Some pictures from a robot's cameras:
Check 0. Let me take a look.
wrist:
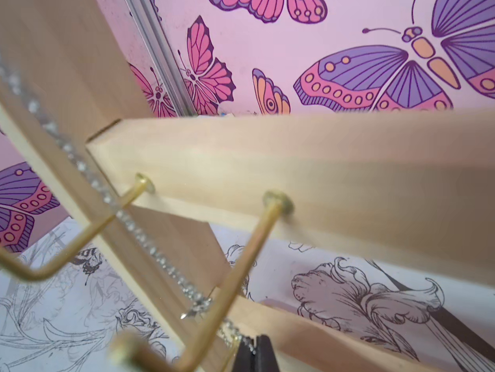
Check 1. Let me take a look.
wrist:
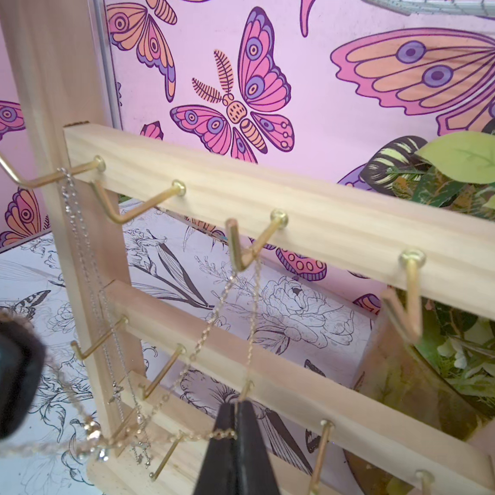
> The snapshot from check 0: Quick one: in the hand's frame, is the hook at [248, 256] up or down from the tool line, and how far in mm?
up by 61 millimetres
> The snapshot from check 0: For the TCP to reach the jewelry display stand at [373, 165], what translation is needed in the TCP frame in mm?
right by 17 millimetres, up by 75 millimetres and back by 26 millimetres
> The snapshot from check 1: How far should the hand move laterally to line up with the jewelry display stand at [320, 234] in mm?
right by 26 millimetres
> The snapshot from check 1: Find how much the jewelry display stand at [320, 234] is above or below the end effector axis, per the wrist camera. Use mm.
up by 52 millimetres
